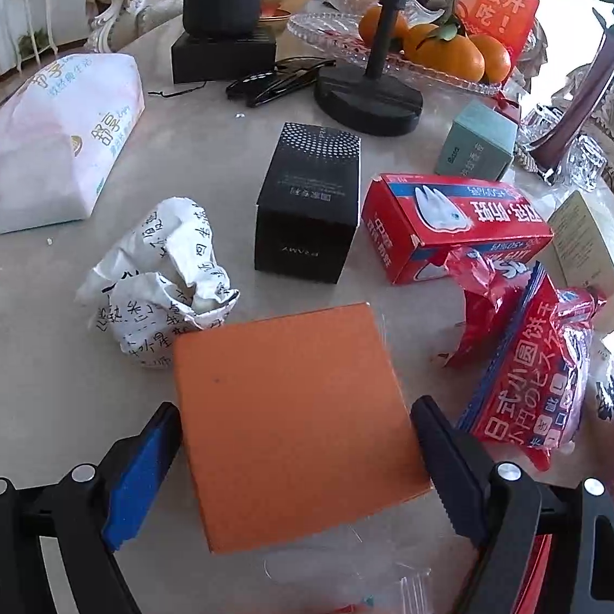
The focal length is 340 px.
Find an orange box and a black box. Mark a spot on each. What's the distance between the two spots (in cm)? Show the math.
Orange box: at (295, 424), depth ≈ 9.5 cm
Black box: at (311, 206), depth ≈ 12.3 cm
Offset across the image ≈ 7.4 cm
Depth offset = 12.3 - 9.5 = 2.8 cm
Straight-line distance = √(offset across the image² + depth offset²) = √(7.4² + 2.8²) = 7.9 cm
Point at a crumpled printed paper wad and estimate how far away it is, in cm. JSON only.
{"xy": [159, 288], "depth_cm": 9.6}
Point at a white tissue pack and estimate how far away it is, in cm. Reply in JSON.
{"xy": [50, 146], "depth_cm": 11.8}
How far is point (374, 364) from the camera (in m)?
0.107
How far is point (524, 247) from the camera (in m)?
0.152
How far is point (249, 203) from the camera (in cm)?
17.6
